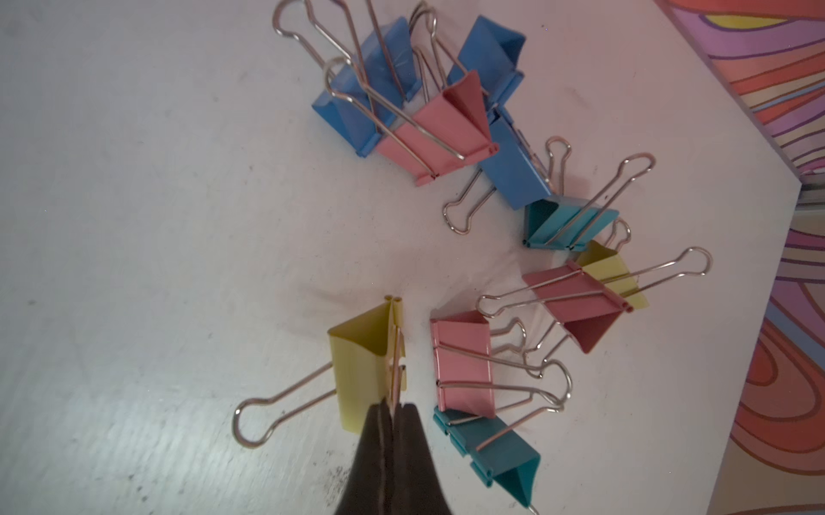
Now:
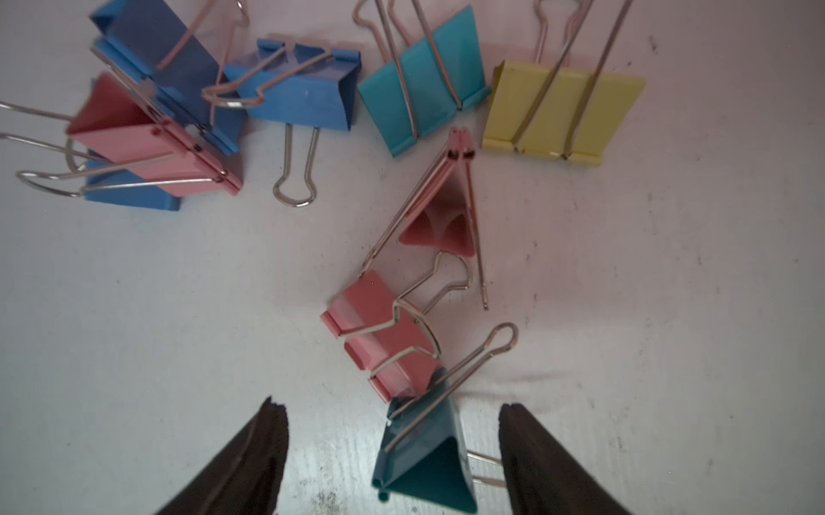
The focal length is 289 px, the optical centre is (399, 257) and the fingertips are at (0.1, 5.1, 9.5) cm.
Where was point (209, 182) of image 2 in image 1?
[423, 169]
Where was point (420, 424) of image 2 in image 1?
[497, 439]
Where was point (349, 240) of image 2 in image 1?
[472, 278]
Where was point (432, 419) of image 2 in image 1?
[504, 438]
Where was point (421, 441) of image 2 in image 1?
[505, 452]
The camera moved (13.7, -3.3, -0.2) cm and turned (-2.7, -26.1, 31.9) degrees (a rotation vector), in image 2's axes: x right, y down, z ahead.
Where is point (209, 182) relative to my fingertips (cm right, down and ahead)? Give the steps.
Match in image 1: (423, 169)
Lens distortion: small
Without the rotation = (423, 169) rotated by (2.7, 26.1, -31.9) degrees = (499, 106)
Parallax in x = 499 - 209 = 290 px
Pixels from centre = 499 - 399 = 100 px
Depth = (focal length * move right - pixels from centre * move ahead) / parallax = (289 * 13.7 - 100 * (-0.2)) / 290 = (3959.3 - (-20)) / 290 = 3979.3 / 290 = 13.7 cm
Right of the camera ≈ -9.0 cm
Down from the camera ≈ -3.3 cm
Offset = (right, down, depth) - fingertips = (-9.0, -3.3, 13.7) - (0.1, 5.1, 9.5) = (-9.1, -8.4, 4.2) cm
Between the fingers? no
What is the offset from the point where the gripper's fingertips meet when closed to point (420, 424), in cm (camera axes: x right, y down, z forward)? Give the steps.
Match in image 1: (497, 439)
Lens distortion: small
Without the rotation = (497, 439) rotated by (2.7, 26.1, -31.9) degrees = (804, 340)
Parallax in x = 804 - 420 = 384 px
Pixels from centre = 804 - 399 = 405 px
Depth = (focal length * move right - pixels from centre * move ahead) / parallax = (289 * 13.7 - 405 * (-0.2)) / 384 = (3959.3 - (-81)) / 384 = 4040.3 / 384 = 10.5 cm
Right of the camera ≈ 0.8 cm
Down from the camera ≈ 5.7 cm
Offset = (right, down, depth) - fingertips = (0.8, 5.7, 10.5) - (0.1, 5.1, 9.5) = (0.7, 0.6, 1.0) cm
Between the fingers? maybe
